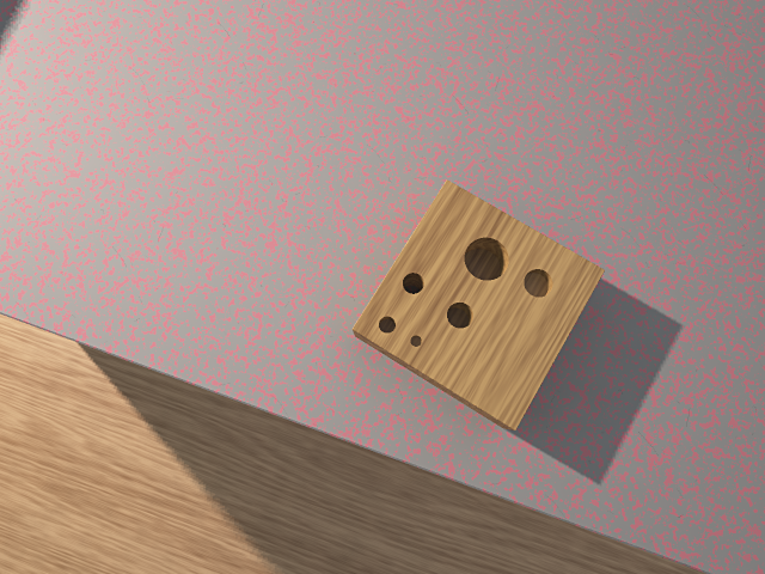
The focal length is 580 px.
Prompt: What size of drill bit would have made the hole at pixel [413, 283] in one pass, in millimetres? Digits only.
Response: 21

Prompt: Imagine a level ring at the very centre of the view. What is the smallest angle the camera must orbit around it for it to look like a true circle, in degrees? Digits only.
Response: 12

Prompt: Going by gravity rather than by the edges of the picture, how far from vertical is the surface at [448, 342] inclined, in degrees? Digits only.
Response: 90

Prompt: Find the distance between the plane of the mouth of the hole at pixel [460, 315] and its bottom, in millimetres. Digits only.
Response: 34

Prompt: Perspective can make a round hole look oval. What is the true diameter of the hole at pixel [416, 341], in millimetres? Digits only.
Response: 11

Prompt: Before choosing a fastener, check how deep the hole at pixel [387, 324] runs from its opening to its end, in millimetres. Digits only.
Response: 19

